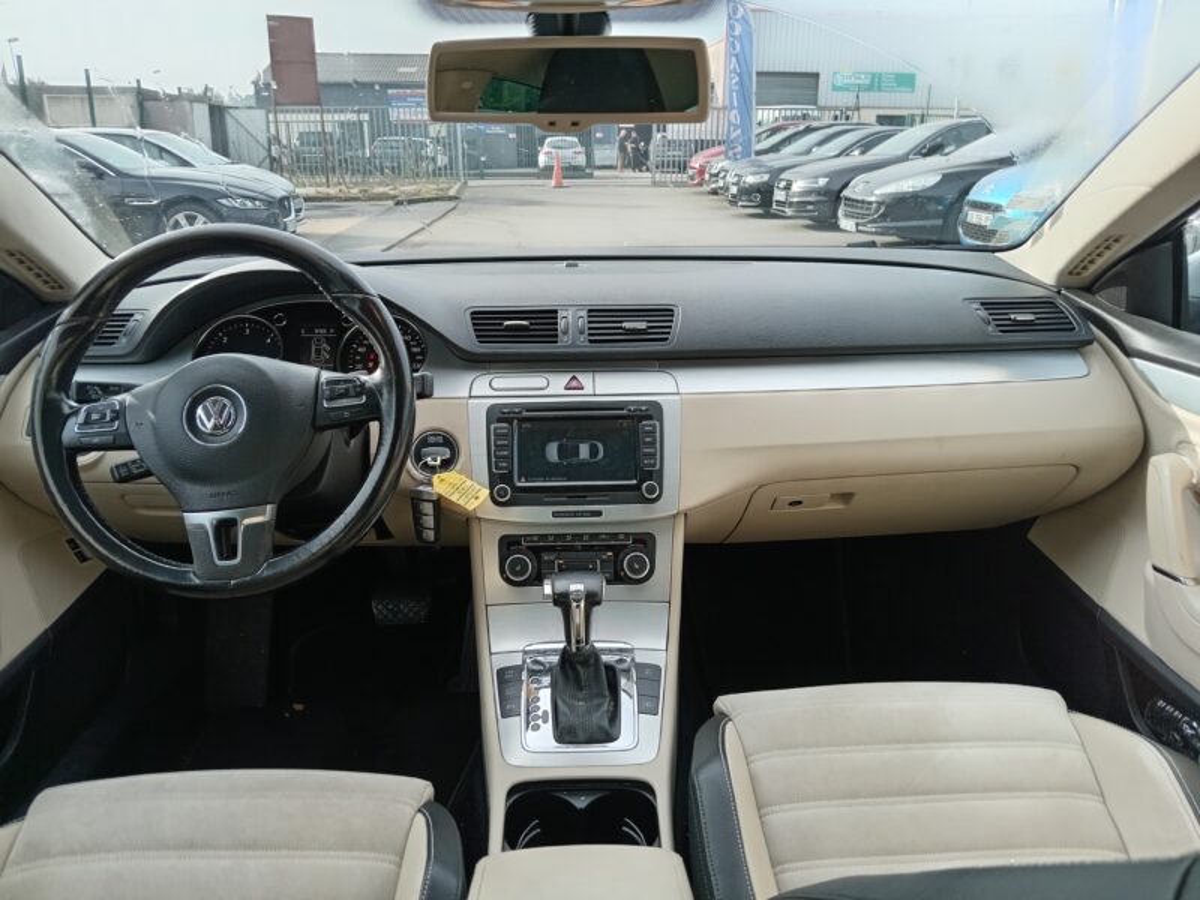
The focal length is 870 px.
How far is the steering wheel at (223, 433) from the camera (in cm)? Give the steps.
Edge pixels: (30, 409), (414, 409)
Actual size ~ 39.4 cm
Size in pixels = 414 - 30 = 384 px
Depth = focal length * actual size / size in pixels = 870 * 39.4 / 384 = 89.3 cm
